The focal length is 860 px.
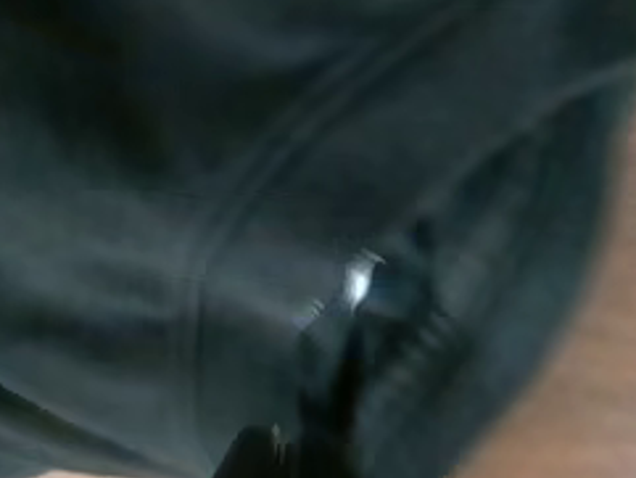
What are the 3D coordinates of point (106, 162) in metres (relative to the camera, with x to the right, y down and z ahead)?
(-0.038, -0.014, 0.151)

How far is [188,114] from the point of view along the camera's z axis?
150mm

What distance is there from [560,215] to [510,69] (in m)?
0.04

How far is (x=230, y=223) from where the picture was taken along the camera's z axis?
0.16 meters

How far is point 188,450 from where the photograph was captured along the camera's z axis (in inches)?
7.54

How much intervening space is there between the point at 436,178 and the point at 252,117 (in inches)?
1.49

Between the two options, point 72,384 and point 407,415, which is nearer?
point 72,384

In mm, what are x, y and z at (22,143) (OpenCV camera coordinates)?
(-52, -17, 147)

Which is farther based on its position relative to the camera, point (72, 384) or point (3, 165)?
point (72, 384)

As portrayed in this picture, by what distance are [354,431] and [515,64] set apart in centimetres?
9.1

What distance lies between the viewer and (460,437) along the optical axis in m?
0.22

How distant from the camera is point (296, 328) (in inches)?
6.83

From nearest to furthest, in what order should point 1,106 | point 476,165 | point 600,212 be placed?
point 1,106, point 476,165, point 600,212

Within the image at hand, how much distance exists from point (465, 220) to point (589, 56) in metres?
0.04

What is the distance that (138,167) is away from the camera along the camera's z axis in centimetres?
15.2

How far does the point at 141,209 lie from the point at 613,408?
0.424ft

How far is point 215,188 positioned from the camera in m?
0.16

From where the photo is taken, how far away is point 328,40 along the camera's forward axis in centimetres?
14.7

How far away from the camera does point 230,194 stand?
15.7 centimetres

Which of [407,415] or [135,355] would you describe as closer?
[135,355]

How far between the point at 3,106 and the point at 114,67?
20 millimetres

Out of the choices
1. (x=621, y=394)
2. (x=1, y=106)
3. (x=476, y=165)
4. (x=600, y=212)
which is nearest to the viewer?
(x=1, y=106)

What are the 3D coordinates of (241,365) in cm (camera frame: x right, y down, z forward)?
(-1.6, 2.5, 17.7)
